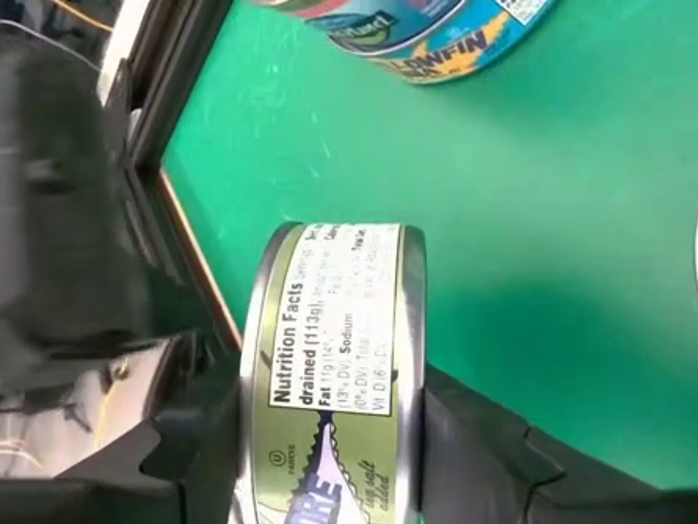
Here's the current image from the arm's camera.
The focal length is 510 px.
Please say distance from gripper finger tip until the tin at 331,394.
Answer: 22 mm
